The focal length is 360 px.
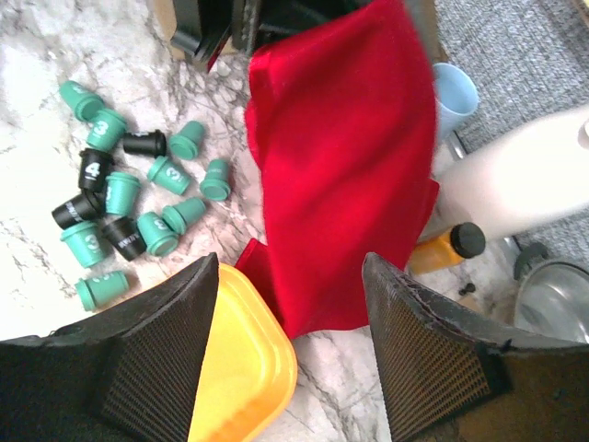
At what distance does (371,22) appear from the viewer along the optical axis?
120 millimetres

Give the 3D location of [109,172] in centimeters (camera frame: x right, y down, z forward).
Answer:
(-21.3, -5.7, 40.8)

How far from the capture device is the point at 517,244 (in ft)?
2.036

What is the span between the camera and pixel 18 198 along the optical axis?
37.4 cm

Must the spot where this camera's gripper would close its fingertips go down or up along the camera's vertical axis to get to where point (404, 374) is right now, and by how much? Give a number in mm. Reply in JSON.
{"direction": "down", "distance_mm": 23}

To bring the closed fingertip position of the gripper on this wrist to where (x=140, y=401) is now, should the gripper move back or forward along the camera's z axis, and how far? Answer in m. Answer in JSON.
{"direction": "back", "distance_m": 0.074}

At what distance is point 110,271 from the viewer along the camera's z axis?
0.383 metres

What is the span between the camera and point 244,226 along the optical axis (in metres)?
0.448

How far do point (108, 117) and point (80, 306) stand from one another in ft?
0.670

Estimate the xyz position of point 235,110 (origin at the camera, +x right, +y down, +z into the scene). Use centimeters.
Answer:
(-8.4, -15.4, 49.2)

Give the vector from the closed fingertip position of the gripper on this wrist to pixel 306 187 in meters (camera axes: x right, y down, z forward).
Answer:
(0.011, -0.035, 0.026)

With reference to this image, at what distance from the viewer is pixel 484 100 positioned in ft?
1.985

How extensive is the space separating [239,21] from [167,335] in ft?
0.358

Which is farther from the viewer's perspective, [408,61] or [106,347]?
[408,61]

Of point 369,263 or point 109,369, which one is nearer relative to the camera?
point 109,369

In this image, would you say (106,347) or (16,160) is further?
(16,160)

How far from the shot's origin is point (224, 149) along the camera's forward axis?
0.469 meters

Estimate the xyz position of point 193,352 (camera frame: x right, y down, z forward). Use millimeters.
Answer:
(-33, 41, 114)

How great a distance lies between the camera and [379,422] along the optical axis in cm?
43.2

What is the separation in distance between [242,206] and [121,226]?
0.143 metres

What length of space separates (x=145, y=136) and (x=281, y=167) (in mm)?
304

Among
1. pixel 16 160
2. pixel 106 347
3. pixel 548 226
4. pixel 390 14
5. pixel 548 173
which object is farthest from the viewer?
pixel 548 226

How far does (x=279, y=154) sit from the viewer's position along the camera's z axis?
6.28 inches

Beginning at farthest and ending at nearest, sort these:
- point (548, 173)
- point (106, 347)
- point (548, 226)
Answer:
point (548, 226)
point (548, 173)
point (106, 347)

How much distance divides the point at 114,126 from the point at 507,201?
485 millimetres

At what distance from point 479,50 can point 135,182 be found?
56.5cm

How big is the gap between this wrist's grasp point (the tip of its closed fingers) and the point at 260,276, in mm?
257
